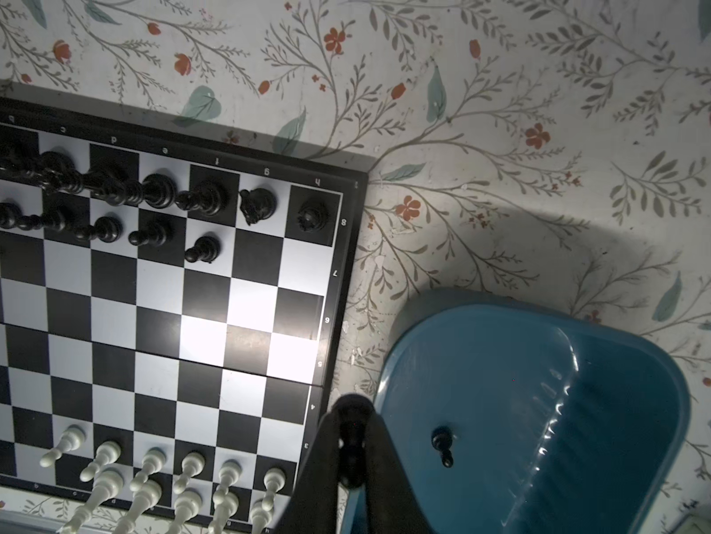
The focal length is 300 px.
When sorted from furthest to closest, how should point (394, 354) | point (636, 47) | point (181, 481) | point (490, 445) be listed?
point (490, 445) > point (181, 481) > point (636, 47) > point (394, 354)

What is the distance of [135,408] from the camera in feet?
0.736

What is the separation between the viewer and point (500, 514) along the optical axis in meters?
0.252

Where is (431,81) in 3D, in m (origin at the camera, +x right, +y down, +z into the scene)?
(0.047, -0.108, 0.183)

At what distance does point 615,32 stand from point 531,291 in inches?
6.04

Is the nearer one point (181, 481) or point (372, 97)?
point (372, 97)

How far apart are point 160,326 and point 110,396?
0.230 feet

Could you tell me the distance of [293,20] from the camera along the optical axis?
0.178 meters

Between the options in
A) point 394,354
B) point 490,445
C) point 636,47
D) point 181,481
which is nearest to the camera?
point 394,354

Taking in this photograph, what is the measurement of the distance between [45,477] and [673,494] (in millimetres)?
508

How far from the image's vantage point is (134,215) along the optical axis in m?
0.192

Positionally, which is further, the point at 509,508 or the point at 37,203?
the point at 509,508

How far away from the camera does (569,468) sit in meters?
0.218

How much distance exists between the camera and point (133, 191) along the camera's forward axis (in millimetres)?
159

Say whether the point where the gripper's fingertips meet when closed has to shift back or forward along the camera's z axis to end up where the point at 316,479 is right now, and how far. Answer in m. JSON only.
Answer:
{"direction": "back", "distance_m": 0.028}

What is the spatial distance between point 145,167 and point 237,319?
0.349ft

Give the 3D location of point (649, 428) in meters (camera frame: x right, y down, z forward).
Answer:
(0.167, 0.086, 0.172)

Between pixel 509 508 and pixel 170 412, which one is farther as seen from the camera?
pixel 509 508

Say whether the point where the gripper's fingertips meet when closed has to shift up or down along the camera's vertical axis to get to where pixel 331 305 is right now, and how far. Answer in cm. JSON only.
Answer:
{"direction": "up", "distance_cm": 2.5}

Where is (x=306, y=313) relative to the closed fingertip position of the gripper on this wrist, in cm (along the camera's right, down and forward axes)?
(-3.2, -1.9, 10.8)

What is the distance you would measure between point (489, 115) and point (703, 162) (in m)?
0.139

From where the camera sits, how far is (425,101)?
0.186 meters

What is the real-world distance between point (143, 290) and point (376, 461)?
0.657ft

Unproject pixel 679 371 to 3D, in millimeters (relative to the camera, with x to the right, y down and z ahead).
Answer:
(162, 49, 152)

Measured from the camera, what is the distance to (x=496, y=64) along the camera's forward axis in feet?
0.591

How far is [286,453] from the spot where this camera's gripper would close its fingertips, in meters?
0.166

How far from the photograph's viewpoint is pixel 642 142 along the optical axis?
0.617 ft
